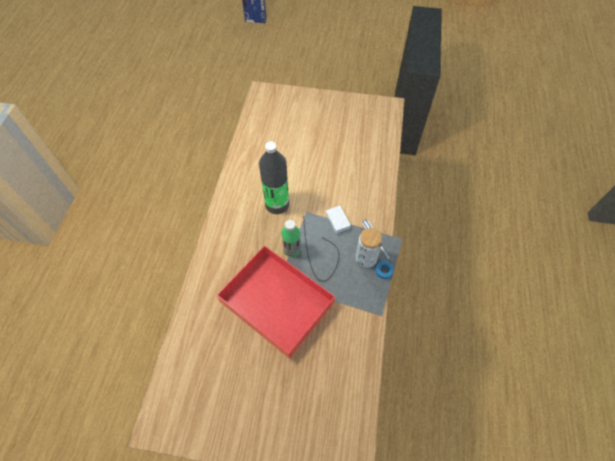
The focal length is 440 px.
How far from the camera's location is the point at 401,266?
230.7 cm

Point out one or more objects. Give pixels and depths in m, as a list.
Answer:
- bottle (274, 180): 1.392 m
- jar (369, 247): 1.335 m
- box (338, 219): 1.525 m

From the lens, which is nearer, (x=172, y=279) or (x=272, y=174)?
(x=272, y=174)

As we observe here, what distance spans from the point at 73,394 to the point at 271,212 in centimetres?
129.5

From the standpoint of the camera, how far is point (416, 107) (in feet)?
7.74

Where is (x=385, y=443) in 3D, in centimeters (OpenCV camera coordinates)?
(33.0, 90.2, 188.3)

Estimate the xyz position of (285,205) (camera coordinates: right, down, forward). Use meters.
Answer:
(-0.078, -0.086, 1.536)

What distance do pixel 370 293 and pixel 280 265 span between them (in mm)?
306

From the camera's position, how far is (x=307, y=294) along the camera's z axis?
140.5 cm

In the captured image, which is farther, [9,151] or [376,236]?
[9,151]

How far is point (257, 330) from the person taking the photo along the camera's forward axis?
52.09 inches

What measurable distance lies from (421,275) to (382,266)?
0.90m

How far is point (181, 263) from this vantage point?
2320 mm

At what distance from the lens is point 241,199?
1598 millimetres

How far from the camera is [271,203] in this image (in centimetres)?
150.6

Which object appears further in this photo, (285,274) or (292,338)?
(285,274)

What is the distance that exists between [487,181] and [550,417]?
127.8 cm

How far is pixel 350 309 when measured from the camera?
1.38m
